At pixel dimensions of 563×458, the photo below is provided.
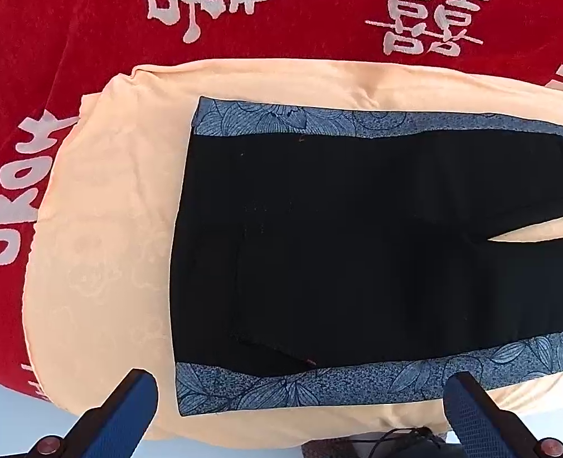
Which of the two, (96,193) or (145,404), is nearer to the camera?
(145,404)

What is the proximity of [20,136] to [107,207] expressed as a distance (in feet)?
0.982

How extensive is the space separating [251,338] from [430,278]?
0.607 ft

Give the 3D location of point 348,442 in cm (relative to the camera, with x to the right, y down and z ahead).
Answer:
(14.4, 45.8, 63.4)

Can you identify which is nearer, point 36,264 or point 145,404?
point 145,404

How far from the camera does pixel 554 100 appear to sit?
17.23 inches

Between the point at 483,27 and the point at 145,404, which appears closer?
the point at 145,404

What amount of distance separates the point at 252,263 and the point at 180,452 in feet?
2.121

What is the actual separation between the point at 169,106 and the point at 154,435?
0.448 metres

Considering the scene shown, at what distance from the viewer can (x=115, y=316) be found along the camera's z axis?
347 mm

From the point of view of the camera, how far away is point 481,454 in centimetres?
6.9

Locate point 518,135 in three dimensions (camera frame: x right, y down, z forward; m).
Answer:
(0.335, -0.146, 0.398)

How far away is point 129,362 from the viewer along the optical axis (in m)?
0.333

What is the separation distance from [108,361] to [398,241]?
0.346 metres

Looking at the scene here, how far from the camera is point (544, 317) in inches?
11.49

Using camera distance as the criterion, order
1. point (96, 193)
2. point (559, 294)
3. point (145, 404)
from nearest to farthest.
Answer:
point (145, 404)
point (559, 294)
point (96, 193)

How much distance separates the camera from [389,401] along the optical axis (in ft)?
0.963

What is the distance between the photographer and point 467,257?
31.8 cm

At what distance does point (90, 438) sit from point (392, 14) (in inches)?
21.45

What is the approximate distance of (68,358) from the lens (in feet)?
1.118

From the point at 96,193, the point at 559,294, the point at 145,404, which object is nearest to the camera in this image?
the point at 145,404

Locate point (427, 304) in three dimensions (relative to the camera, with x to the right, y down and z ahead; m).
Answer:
(0.144, 0.072, 0.312)

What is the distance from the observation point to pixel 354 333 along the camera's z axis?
1.016ft
